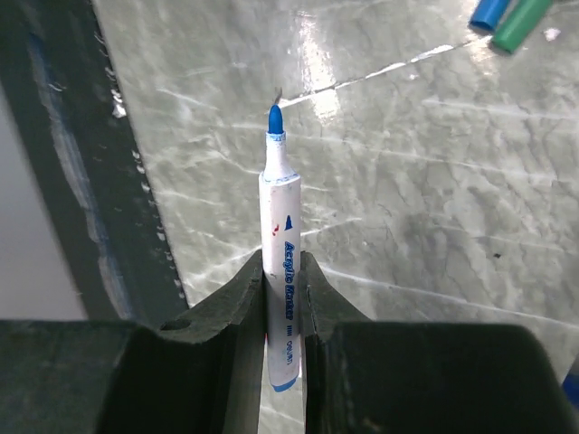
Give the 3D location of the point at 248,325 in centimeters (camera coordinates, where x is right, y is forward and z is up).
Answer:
(-1.1, 8.4, -2.6)

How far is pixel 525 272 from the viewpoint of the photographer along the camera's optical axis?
7.33 inches

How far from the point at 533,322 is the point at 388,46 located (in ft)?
0.547

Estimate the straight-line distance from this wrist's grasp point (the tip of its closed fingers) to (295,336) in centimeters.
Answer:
3.3

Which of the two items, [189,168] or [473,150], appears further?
[189,168]

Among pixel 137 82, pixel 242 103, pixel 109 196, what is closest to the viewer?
pixel 242 103

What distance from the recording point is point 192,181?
250 mm

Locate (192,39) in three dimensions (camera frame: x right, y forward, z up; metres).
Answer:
(-0.066, 0.225, 0.112)

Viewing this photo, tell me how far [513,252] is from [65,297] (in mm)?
360

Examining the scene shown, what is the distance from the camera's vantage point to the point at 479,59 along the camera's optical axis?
17.2 cm

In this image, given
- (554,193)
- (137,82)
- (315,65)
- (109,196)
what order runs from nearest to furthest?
(554,193) < (315,65) < (137,82) < (109,196)

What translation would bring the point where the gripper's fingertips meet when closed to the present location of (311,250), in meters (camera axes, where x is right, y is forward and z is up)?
(0.015, 0.079, -0.004)

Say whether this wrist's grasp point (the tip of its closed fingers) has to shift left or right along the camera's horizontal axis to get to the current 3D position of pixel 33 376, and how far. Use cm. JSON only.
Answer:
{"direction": "left", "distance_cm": 1.8}

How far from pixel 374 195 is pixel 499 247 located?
71mm

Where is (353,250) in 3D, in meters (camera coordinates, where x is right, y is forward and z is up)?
(0.035, 0.218, -0.021)

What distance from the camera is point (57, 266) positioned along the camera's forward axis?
1.046ft

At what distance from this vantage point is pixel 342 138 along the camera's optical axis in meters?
0.205

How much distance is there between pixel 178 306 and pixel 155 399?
258 millimetres

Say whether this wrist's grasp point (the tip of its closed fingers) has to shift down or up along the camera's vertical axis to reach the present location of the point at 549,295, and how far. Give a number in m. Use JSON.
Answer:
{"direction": "down", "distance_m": 0.024}

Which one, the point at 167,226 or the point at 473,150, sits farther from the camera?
the point at 167,226

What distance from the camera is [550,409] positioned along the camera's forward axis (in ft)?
0.095

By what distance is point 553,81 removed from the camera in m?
0.164

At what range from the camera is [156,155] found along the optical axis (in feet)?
0.840

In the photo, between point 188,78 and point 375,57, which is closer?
point 375,57

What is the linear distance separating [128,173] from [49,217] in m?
0.104

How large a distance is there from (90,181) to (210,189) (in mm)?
112

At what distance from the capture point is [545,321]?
18.8 cm
